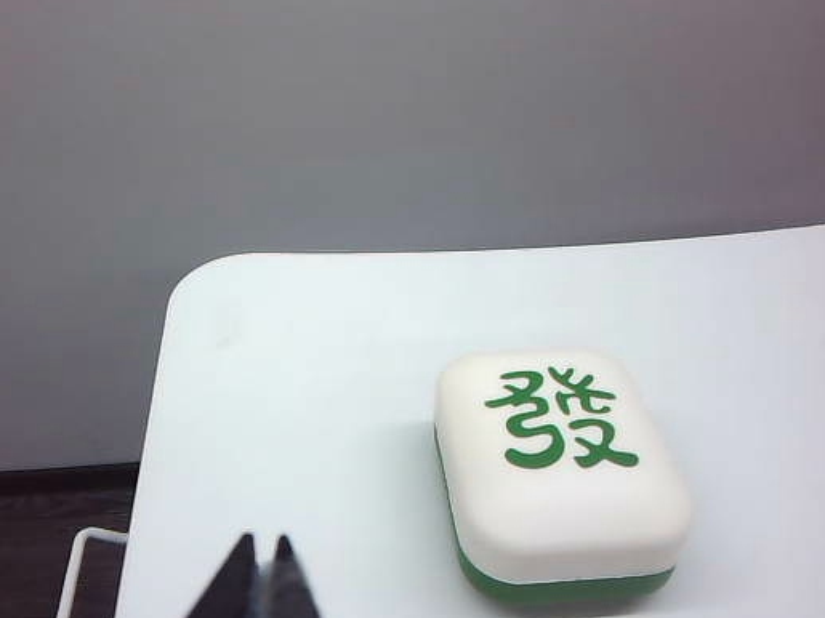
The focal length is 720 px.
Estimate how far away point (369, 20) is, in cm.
71.3
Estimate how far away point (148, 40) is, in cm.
71.5
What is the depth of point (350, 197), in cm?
84.0
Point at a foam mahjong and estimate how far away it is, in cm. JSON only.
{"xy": [559, 473], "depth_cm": 26.4}
